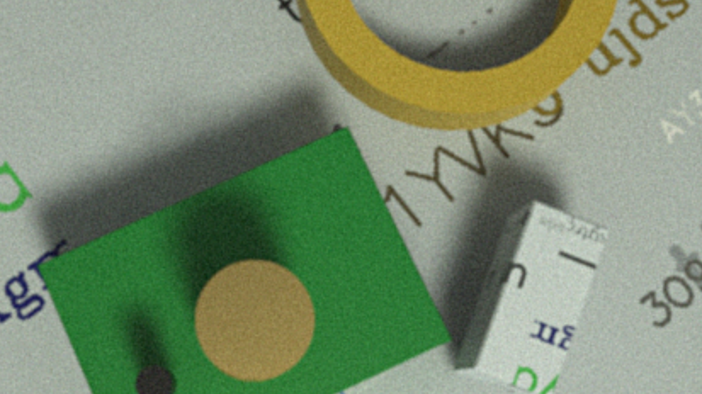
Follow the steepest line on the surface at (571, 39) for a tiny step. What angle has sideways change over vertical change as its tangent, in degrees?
~90°

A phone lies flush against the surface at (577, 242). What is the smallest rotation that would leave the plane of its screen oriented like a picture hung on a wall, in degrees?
~90°

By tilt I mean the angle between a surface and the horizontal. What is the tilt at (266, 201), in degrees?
~0°

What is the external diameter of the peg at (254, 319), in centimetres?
~3.0 cm

